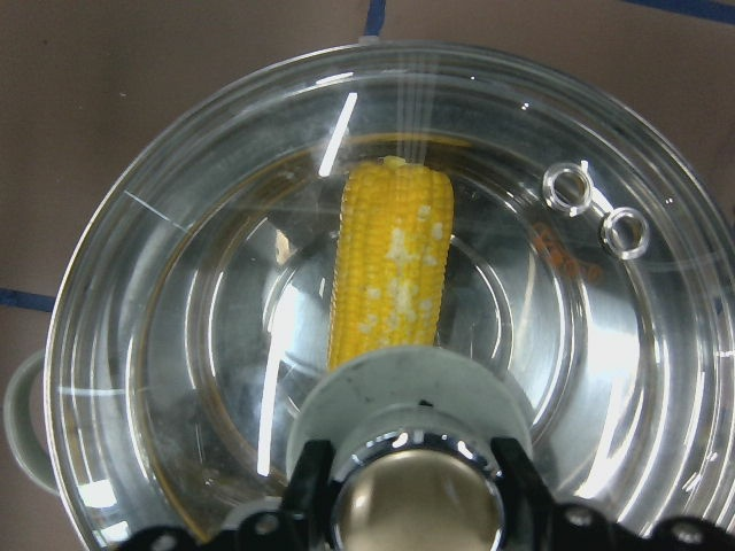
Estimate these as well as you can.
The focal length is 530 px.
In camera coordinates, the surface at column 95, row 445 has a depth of 19 cm.
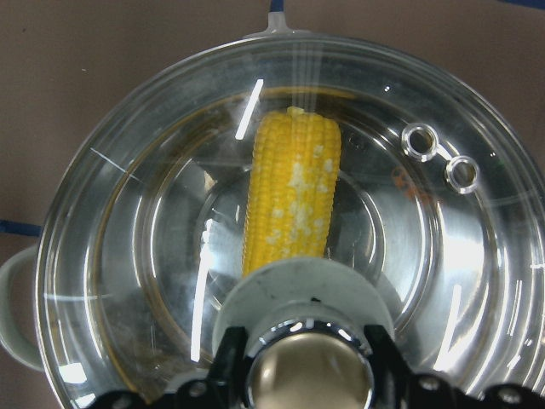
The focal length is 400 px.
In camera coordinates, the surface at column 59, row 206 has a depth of 18 cm.
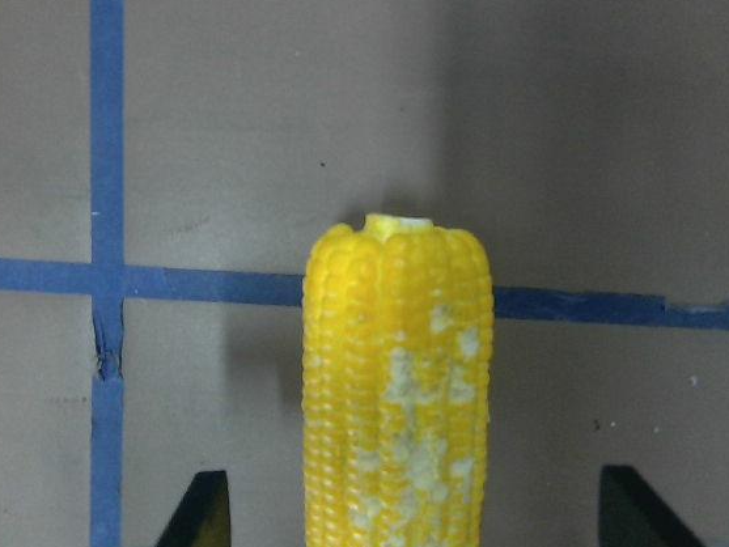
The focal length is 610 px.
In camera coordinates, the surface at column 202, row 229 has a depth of 19 cm.
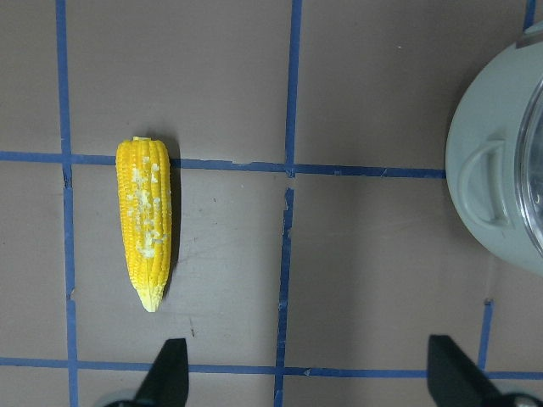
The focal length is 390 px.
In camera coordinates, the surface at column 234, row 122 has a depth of 42 cm.
